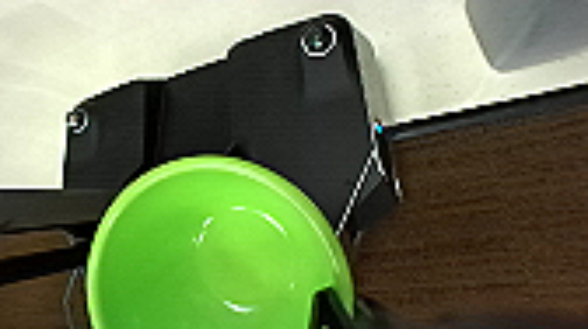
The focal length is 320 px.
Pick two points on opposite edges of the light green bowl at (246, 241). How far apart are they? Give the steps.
Physical size ~ 11.5 cm
Endpoints: (96, 241), (337, 241)
Size in pixels = 337 - 96 = 241 px
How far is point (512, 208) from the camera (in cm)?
63.2
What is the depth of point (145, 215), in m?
0.156
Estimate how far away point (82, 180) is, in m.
0.640
